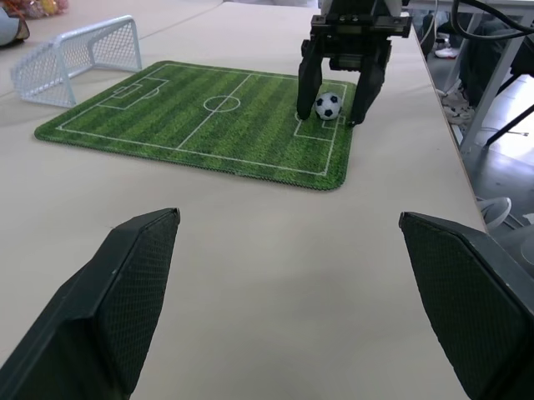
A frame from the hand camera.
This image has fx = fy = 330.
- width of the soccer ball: 21 mm
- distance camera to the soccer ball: 262 mm
